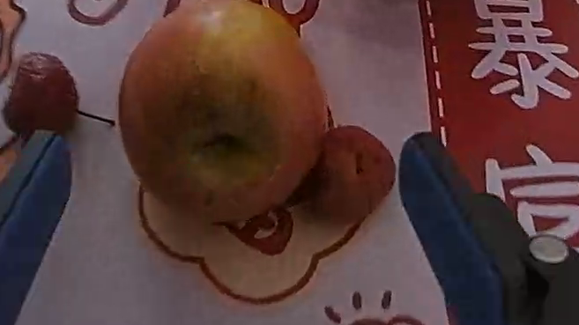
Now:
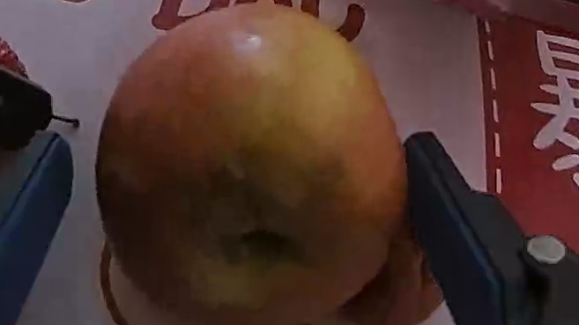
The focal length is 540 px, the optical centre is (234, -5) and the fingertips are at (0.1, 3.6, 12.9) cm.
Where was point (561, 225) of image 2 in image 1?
[503, 139]
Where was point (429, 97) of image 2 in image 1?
[378, 55]
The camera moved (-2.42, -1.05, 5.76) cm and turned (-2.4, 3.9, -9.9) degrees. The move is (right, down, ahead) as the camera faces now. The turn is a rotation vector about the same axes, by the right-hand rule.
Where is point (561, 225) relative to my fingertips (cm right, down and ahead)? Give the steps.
In image 1: (503, 139)
Lens distortion: too large to triangulate
Estimated depth: about 14.0 cm
Right of the camera: about 10.6 cm
Down from the camera: about 7.5 cm
From the fingertips = (right, down, depth) - fingertips = (10.6, 7.5, 14.0) - (0.1, 3.6, 12.9) = (10.5, 3.9, 1.1) cm
Between the fingers? no
